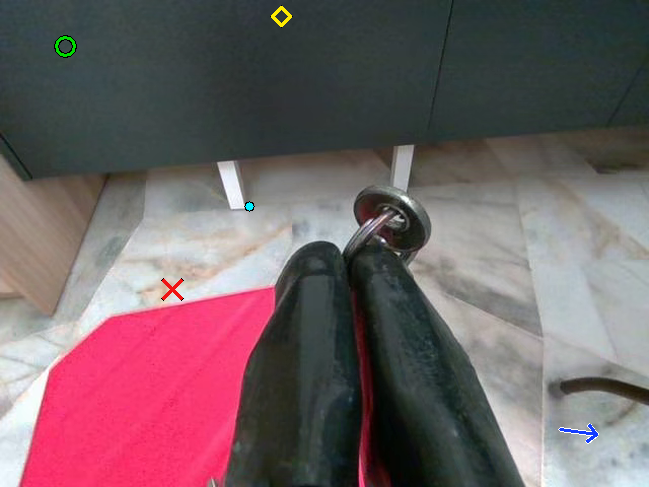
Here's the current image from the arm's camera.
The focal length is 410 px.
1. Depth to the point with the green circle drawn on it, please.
60.9cm
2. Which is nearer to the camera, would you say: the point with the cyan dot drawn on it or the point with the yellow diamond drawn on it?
the point with the yellow diamond drawn on it
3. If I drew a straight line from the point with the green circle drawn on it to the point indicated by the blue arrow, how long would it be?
101.9cm
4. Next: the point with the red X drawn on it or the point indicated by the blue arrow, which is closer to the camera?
the point indicated by the blue arrow
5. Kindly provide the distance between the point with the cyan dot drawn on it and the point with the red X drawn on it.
28.0cm
